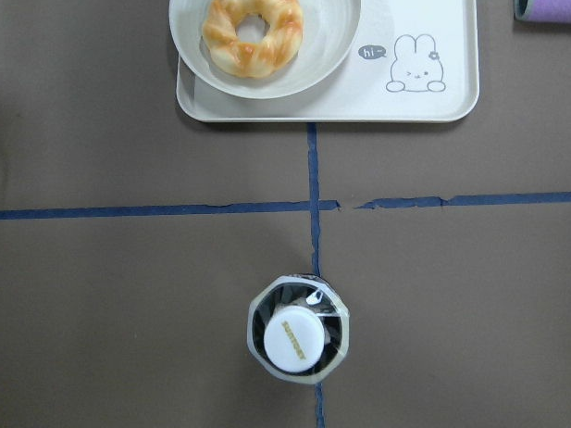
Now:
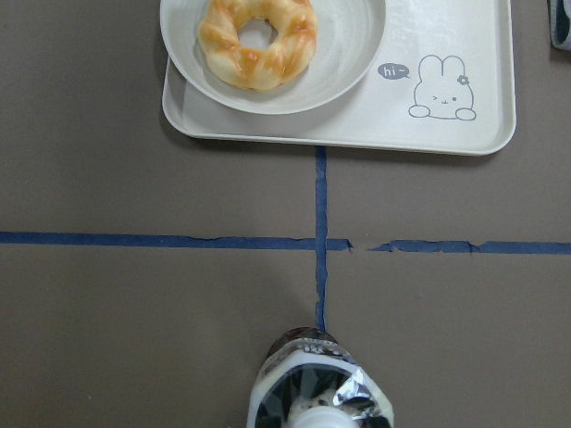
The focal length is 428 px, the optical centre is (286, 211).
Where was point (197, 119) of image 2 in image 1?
[206, 105]
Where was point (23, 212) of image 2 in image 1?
[71, 192]
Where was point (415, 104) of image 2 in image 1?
[392, 80]
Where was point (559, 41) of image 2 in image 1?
[521, 13]
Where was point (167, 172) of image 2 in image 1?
[184, 153]
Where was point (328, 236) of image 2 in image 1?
[320, 199]
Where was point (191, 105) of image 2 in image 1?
[200, 94]
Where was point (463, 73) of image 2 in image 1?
[433, 49]
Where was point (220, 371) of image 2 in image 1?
[237, 311]
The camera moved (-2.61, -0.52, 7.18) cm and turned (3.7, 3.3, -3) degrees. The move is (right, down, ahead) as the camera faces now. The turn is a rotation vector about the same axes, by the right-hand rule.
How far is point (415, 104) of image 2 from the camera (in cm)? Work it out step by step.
Match in image 1: (392, 80)
Lens distortion: small
With the camera's turn undone = (392, 80) rotated by (-3.7, -3.3, 3) degrees = (370, 116)
Parallax in x = 370 - 415 = -45 px
Pixels from centre = 370 - 286 = 84 px
Depth = (focal length * move right - pixels from centre * move ahead) / parallax = (428 * (-2.61) - 84 * 7.18) / (-45) = (-1117.08 - 603.12) / (-45) = -1720.2 / (-45) = 38.2 cm
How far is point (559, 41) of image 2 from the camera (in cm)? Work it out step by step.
Match in image 1: (521, 13)
Lens distortion: small
With the camera's turn undone = (521, 13) rotated by (-3.7, -3.3, 3) degrees = (493, 62)
Parallax in x = 493 - 559 = -66 px
Pixels from centre = 493 - 286 = 207 px
Depth = (focal length * move right - pixels from centre * move ahead) / parallax = (428 * (-2.61) - 207 * 7.18) / (-66) = (-1117.08 - 1486.26) / (-66) = -2603.34 / (-66) = 39.4 cm
